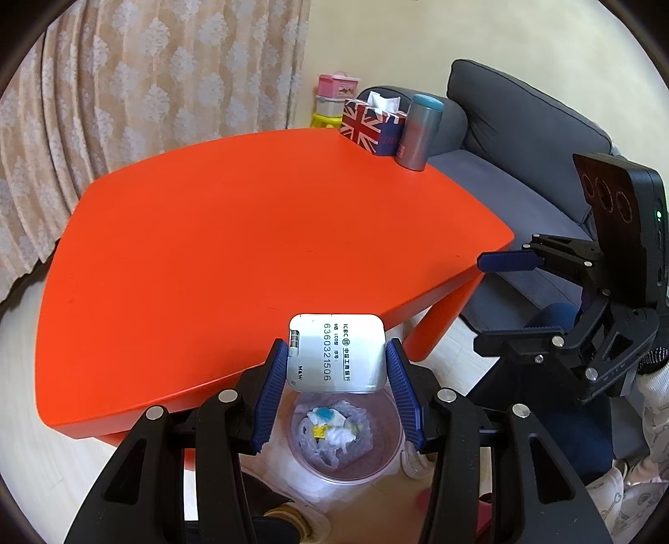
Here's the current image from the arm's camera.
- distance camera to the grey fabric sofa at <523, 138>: 701 millimeters
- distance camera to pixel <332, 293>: 238 millimeters
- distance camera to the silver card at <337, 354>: 118 millimeters
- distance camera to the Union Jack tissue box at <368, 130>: 479 millimeters
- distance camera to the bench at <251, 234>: 276 millimeters
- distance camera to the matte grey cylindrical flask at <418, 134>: 420 millimeters
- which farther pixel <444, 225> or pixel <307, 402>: pixel <307, 402>
